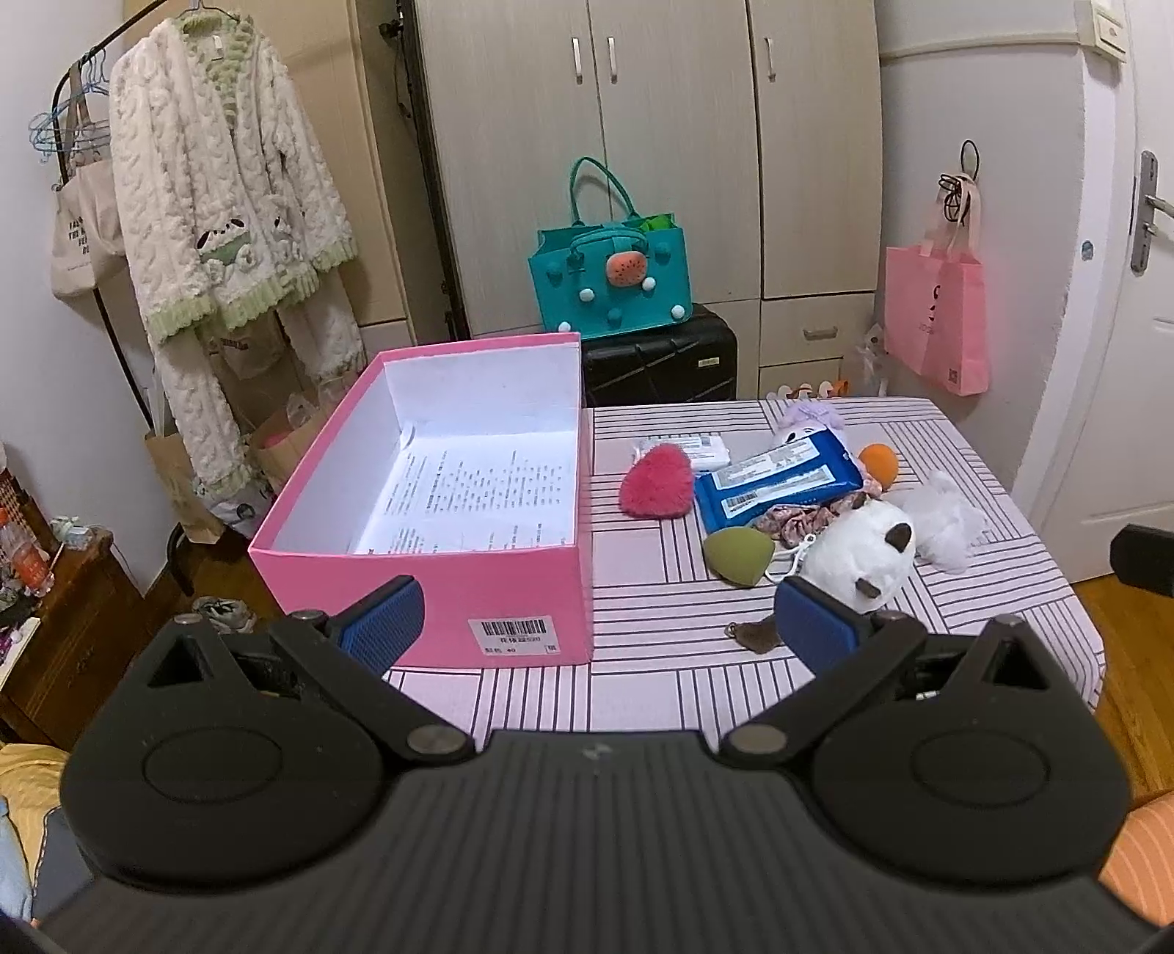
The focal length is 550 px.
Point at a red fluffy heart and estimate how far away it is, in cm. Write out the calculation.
Pixel: (656, 481)
Opposite edges: (654, 519), (659, 440)
Span in pixels = sqrt((659 - 654)^2 + (519 - 440)^2) = 79 px
Real span: about 6.4 cm
Depth = focal length * real span / span in pixels = 550 * 6.4 / 79 = 44.6 cm
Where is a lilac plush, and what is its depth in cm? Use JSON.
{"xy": [811, 418], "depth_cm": 46.6}
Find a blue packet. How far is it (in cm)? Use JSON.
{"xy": [777, 483], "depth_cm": 40.5}
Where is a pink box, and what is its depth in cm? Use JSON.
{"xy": [456, 587], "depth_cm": 27.8}
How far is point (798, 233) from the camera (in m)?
1.143
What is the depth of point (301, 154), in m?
0.883
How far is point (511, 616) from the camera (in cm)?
29.2
